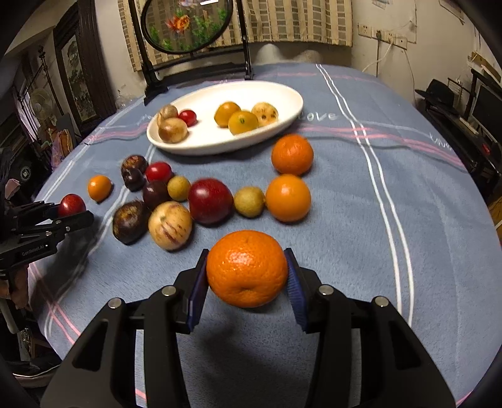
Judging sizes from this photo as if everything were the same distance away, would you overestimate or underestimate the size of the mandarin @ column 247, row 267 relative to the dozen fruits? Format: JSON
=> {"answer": "overestimate"}
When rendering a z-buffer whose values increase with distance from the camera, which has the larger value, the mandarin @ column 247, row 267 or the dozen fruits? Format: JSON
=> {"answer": "the dozen fruits"}
